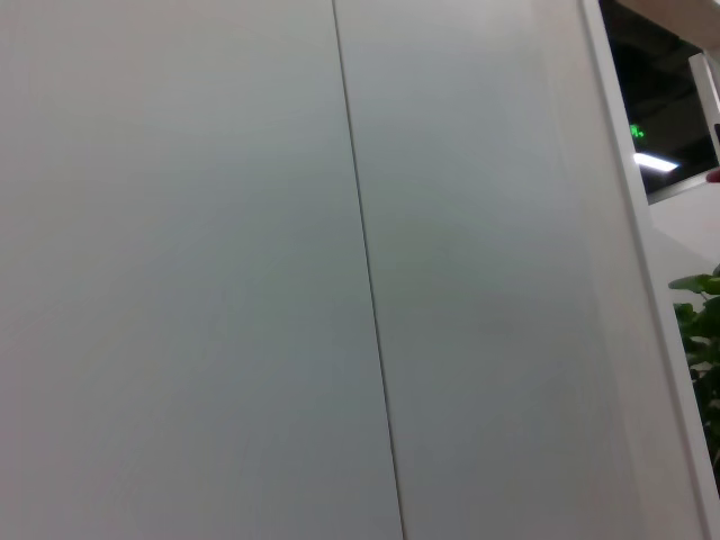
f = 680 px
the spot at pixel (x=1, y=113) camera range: 41.8 centimeters
